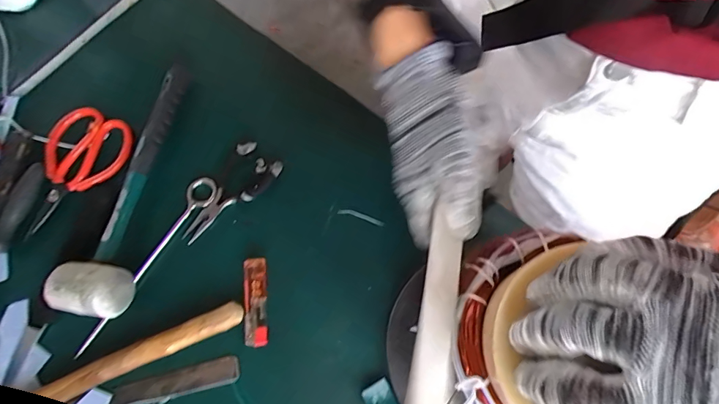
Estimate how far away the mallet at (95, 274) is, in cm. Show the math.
Edge pixels: (189, 75), (52, 309)
Physical size across the line of sight ~ 29.3 cm
Apparent size = sqrt((189 - 52)**2 + (309 - 75)**2) = 271 px
Focal length ~ 410 px
Depth = focal length * physical size / apparent size = 410 * 29.3 / 271 = 44.3 cm
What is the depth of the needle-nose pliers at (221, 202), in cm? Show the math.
Edge pixels: (183, 239), (279, 160)
Physical size across the line of sight ~ 13.8 cm
Apparent size = sqrt((279 - 183)**2 + (239 - 160)**2) = 124 px
Depth = focal length * physical size / apparent size = 410 * 13.8 / 124 = 45.6 cm
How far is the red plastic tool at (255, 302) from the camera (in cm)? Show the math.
Edge pixels: (255, 257), (256, 348)
Physical size across the line of sight ~ 9.3 cm
Apparent size = sqrt((256 - 255)**2 + (348 - 257)**2) = 91 px
Depth = focal length * physical size / apparent size = 410 * 9.3 / 91 = 41.9 cm
